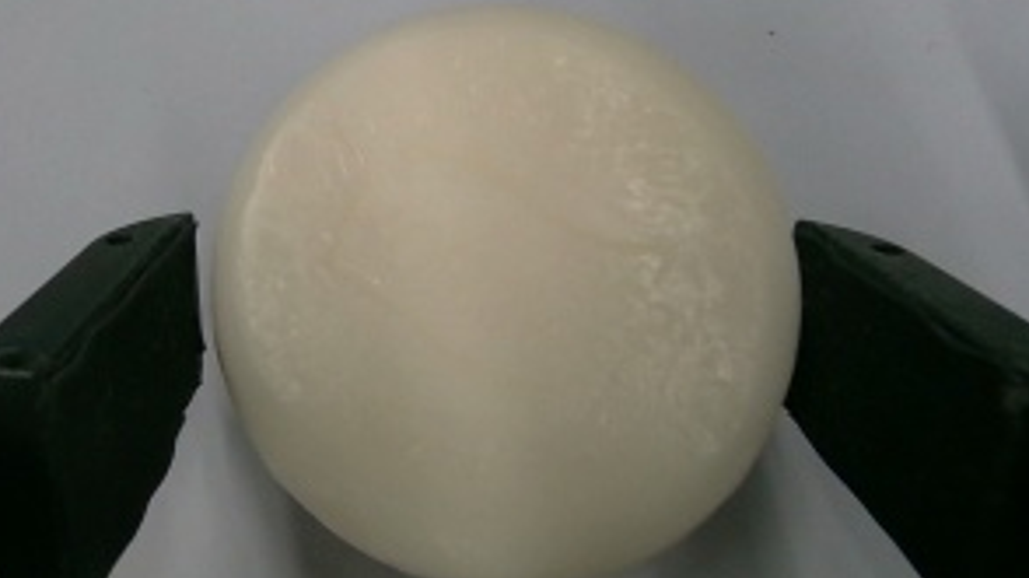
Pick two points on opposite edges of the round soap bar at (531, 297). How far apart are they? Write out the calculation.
Real span: about 6.1 cm
Edge pixels: (215, 297), (796, 297)
Span in pixels = 796 - 215 = 581 px
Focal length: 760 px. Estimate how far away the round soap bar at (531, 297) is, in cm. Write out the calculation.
Depth = focal length * real span / span in pixels = 760 * 6.1 / 581 = 8.0 cm
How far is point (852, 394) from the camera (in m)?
0.08
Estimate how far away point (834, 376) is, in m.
0.08
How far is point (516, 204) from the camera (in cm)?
7.9
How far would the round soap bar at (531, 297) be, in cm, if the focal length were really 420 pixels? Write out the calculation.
Depth = focal length * real span / span in pixels = 420 * 6.1 / 581 = 4.4 cm
